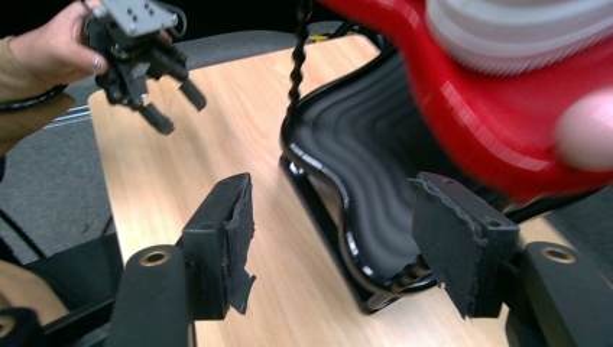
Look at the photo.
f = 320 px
- What's the distance from my viewpoint to the spot at x=276, y=138?
1) 54.8 centimeters
2) 86.9 centimeters
3) 34.5 centimeters
- 1) 54.8 centimeters
- If you measured from the camera, would the spot at x=168, y=159 or the spot at x=401, y=301 be closer?
1) the spot at x=401, y=301
2) the spot at x=168, y=159
- 1) the spot at x=401, y=301
- Distance from camera: which is greater, the spot at x=340, y=197 or the spot at x=88, y=281?
1) the spot at x=88, y=281
2) the spot at x=340, y=197
- 1) the spot at x=88, y=281
- Looking at this photo, what's the depth of the spot at x=266, y=230?
1) 94.2 centimeters
2) 65.0 centimeters
3) 44.8 centimeters
4) 30.9 centimeters
- 3) 44.8 centimeters
